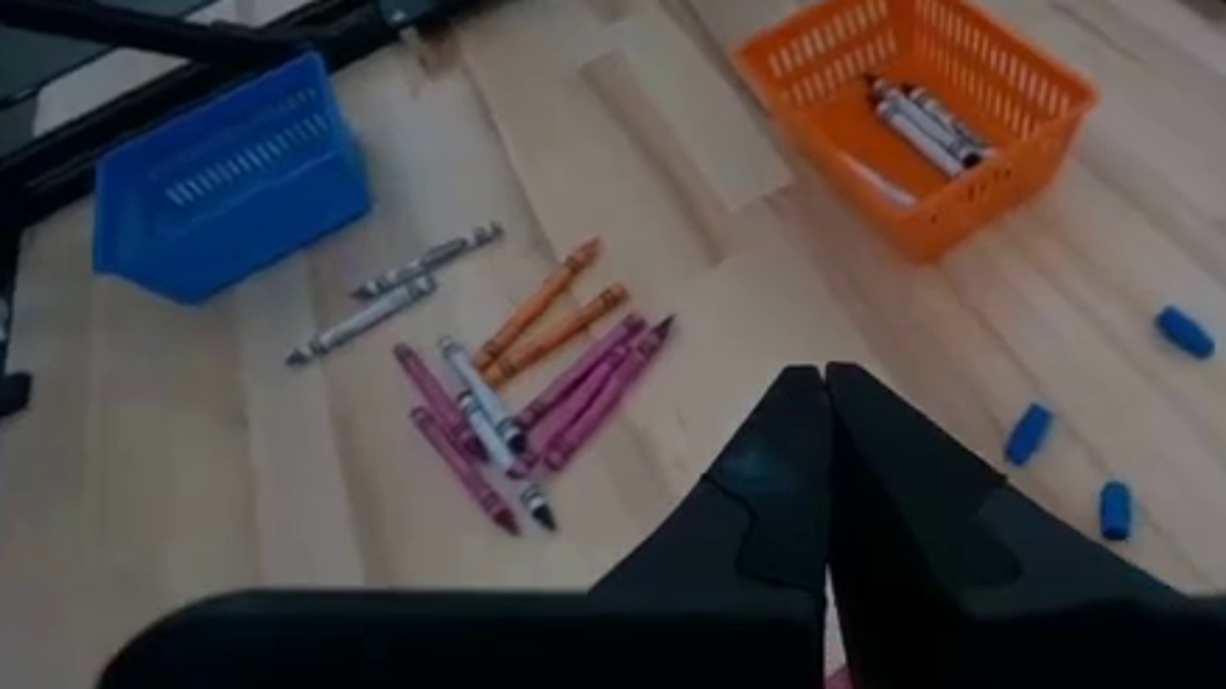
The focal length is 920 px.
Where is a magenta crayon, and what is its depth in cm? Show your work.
Position in the image: (569, 438)
Endpoints: (547, 467), (672, 319)
Apparent span = sqrt((672 - 547)**2 + (467 - 319)**2) = 194 px
True span ~ 9.1 cm
Depth = focal length * true span / apparent span = 920 * 9.1 / 194 = 43.2 cm
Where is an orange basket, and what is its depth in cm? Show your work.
Position in the image: (894, 29)
Endpoints: (831, 177), (989, 19)
Apparent span = sqrt((989 - 831)**2 + (177 - 19)**2) = 223 px
True span ~ 11.5 cm
Depth = focal length * true span / apparent span = 920 * 11.5 / 223 = 47.4 cm
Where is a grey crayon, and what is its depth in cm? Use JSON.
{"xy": [421, 289], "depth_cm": 50.5}
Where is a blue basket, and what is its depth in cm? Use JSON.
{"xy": [264, 208], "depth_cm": 52.1}
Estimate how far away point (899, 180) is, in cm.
47.2
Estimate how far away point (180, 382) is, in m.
0.51
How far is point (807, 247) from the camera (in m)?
0.46
